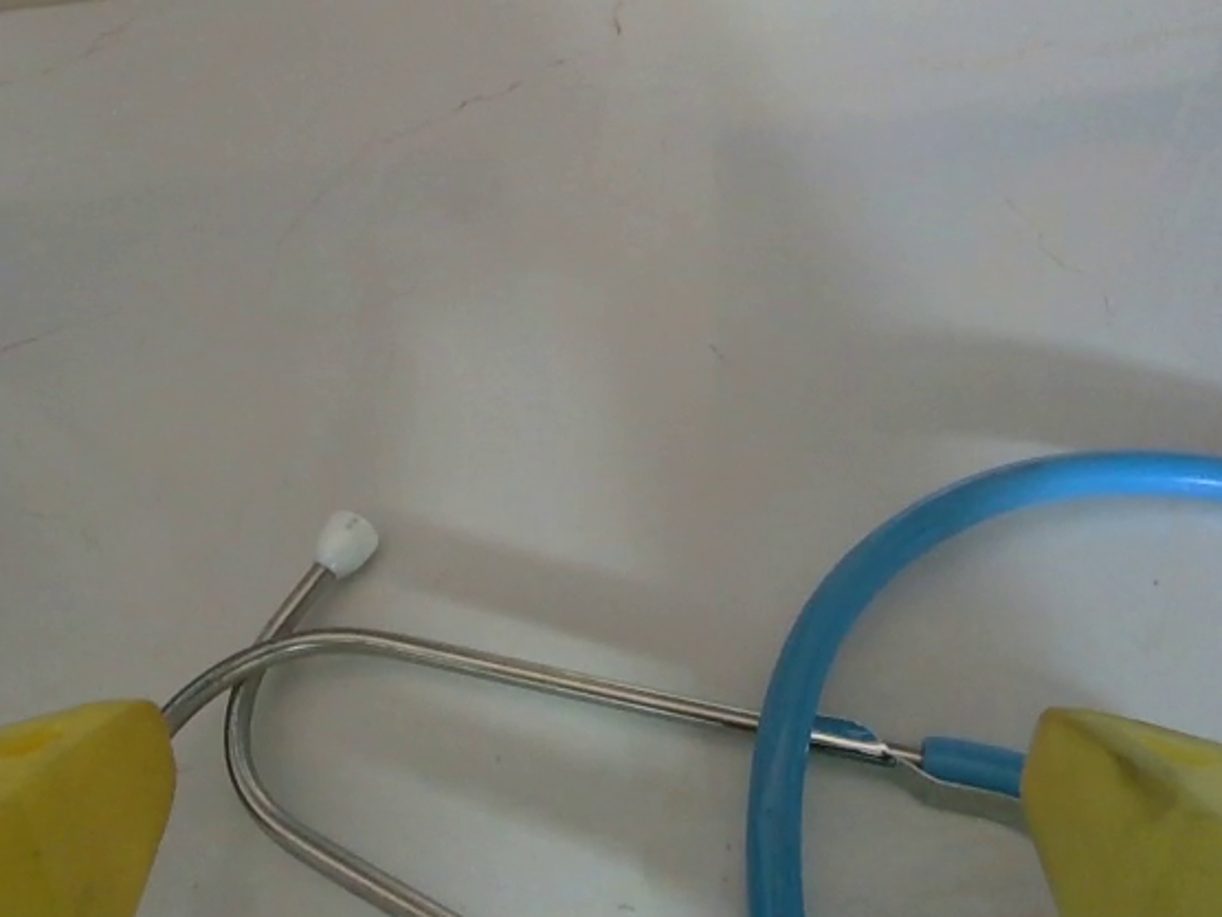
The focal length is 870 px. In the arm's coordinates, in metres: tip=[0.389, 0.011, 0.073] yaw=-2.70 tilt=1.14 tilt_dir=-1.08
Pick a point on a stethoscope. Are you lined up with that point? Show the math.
Stethoscope: at (779, 792)
Going straight down, the gripper lands at: (637, 873)
Gap right in the picture ≈ 0.023 m
Gap up in the picture ≈ 0.009 m
Picture right, in the arm's axes = (cos(yaw), sin(yaw)) = (cos(-2.70), sin(-2.70)) = (-0.904, -0.427)
Picture up, in the arm's axes = (-sin(yaw), cos(yaw)) = (0.427, -0.904)
Move = gap right * picture right + gap up * picture up = 0.023 * (-0.904, -0.427) + 0.009 * (0.427, -0.904) = (-0.017, -0.018) m
New position = tip + move = (0.389, 0.011) + (-0.017, -0.018) = (0.372, -0.007) m
Distance to move = sqrt((-0.017)^2 + (-0.018)^2) = 0.025 m
Lined up (within 0.02 m)? 0.025 >= 0.02, so no
